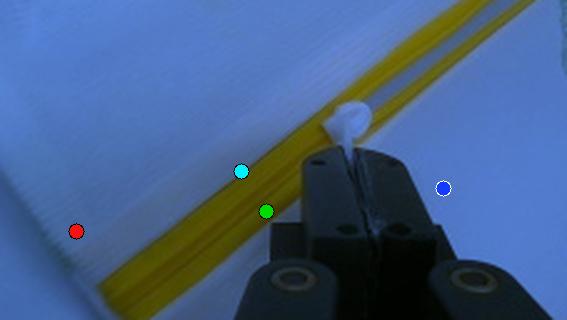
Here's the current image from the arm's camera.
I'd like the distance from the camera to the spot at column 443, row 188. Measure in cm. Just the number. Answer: 17.0
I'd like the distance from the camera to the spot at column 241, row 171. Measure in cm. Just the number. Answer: 12.7
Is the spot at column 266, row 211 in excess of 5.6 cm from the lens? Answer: Yep.
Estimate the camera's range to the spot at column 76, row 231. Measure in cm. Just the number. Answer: 9.9
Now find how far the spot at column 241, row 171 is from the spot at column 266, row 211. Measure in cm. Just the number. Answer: 1.1
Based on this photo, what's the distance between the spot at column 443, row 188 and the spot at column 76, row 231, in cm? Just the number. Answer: 11.3
